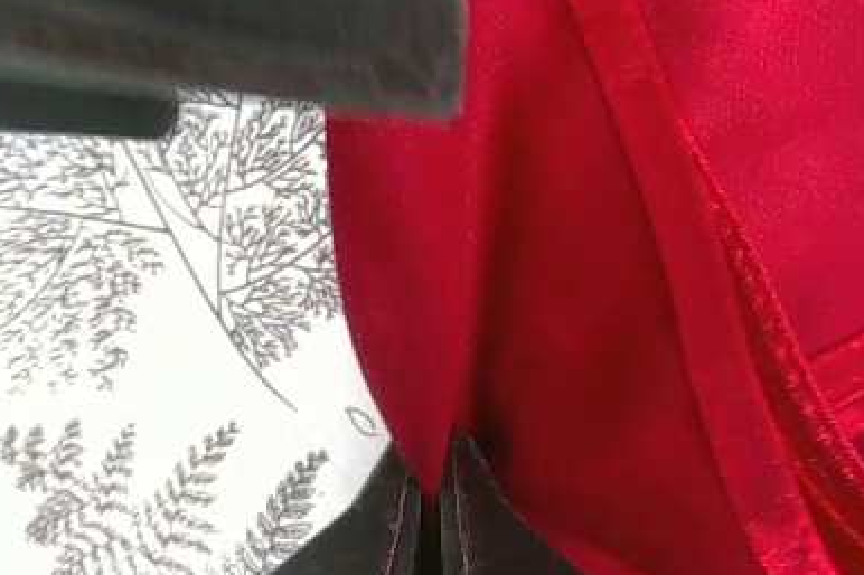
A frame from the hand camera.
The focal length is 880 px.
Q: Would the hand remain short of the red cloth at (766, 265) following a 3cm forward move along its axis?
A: No
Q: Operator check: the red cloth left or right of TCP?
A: right
